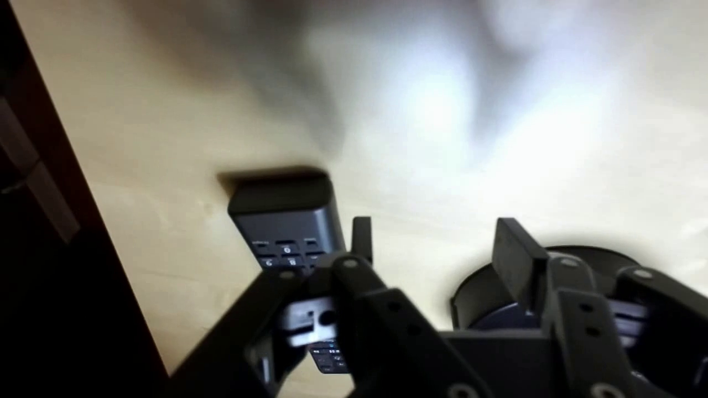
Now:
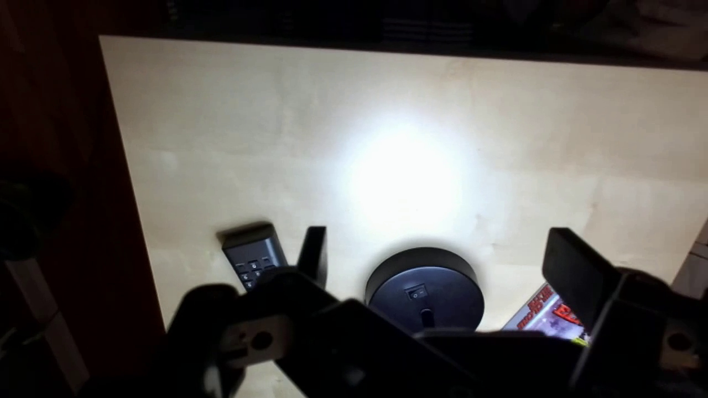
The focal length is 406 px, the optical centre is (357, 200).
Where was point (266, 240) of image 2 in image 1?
[317, 211]
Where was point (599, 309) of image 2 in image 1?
on the gripper
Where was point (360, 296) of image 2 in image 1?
[447, 295]
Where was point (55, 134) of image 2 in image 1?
out of view
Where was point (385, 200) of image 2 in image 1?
[567, 169]
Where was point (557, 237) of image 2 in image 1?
on the gripper
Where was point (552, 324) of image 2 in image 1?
out of view
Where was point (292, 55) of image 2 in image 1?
out of view
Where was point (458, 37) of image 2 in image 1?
out of view
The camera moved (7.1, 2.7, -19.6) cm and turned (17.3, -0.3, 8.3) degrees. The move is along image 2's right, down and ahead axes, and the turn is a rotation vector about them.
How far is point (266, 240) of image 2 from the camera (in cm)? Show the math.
In image 1: (317, 211)
Lens distortion: small
With the camera's turn undone = (317, 211) rotated by (-17.3, 0.3, -8.3) degrees = (328, 344)
Disparity in y = 344 − 240 = 104 px
Pixels from centre = 344 − 200 = 144 px
Depth = (focal length × move down − pixels from centre × move ahead) ÷ disparity = (406 × 2.7 − 144 × (-19.6)) ÷ 104 = (1096.2 − (-2822.4)) ÷ 104 = 3918.6 ÷ 104 = 37.7 cm
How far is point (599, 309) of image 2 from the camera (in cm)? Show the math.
In image 1: it moves with the camera, so can't triangulate
Depth by eye ≈ 12.6 cm
